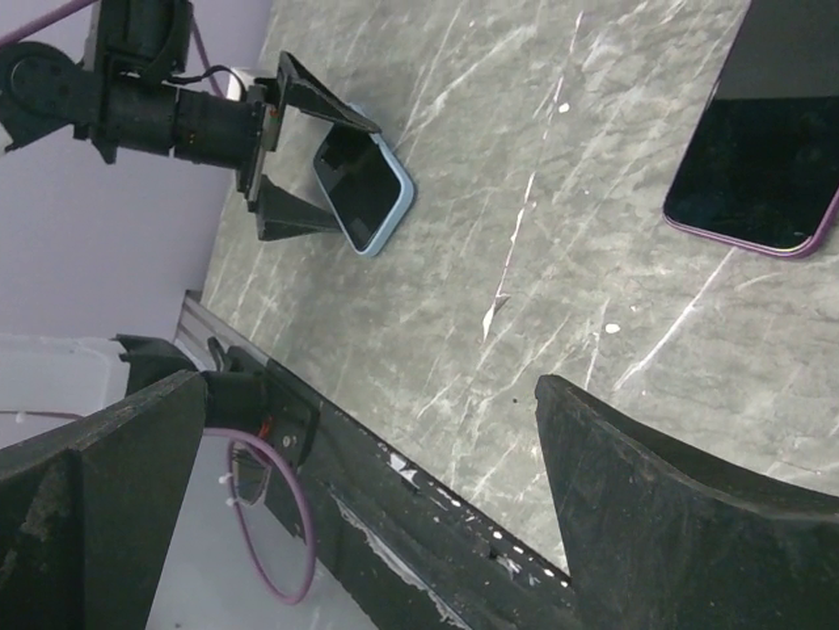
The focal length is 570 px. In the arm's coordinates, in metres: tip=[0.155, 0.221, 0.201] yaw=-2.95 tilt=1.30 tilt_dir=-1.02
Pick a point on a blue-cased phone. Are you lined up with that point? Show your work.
Blue-cased phone: pixel (365, 183)
Where the gripper would land if lowered vertically: (698, 416)
Gap right in the image ≈ -0.238 m
Gap up in the image ≈ 0.208 m
Image right, in the arm's axes = (cos(yaw), sin(yaw)) = (cos(-2.95), sin(-2.95)) = (-0.982, -0.190)
Image up, in the arm's axes = (-sin(yaw), cos(yaw)) = (0.190, -0.982)
Move = gap right · image right + gap up · image up = -0.238 · (-0.982, -0.190) + 0.208 · (0.190, -0.982) = (0.273, -0.159) m
Goal = tip + move = (0.155, 0.221) + (0.273, -0.159) = (0.428, 0.062) m
Distance to move = √(0.273² + (-0.159)²) = 0.316 m
Lined up (within 0.02 m)? 0.316 ≥ 0.02, so no
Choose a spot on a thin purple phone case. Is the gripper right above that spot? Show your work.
Thin purple phone case: pixel (797, 252)
Where the gripper would land if lowered vertically: (698, 416)
Gap right in the image ≈ 0.052 m
Gap up in the image ≈ 0.065 m
Image right, in the arm's axes = (cos(yaw), sin(yaw)) = (cos(-2.95), sin(-2.95)) = (-0.982, -0.190)
Image up, in the arm's axes = (-sin(yaw), cos(yaw)) = (0.190, -0.982)
Move = gap right · image right + gap up · image up = 0.052 · (-0.982, -0.190) + 0.065 · (0.190, -0.982) = (-0.039, -0.074) m
Goal = tip + move = (0.155, 0.221) + (-0.039, -0.074) = (0.116, 0.147) m
Distance to move = √((-0.039)² + (-0.074)²) = 0.084 m
Lined up (within 0.02 m)? 0.084 ≥ 0.02, so no
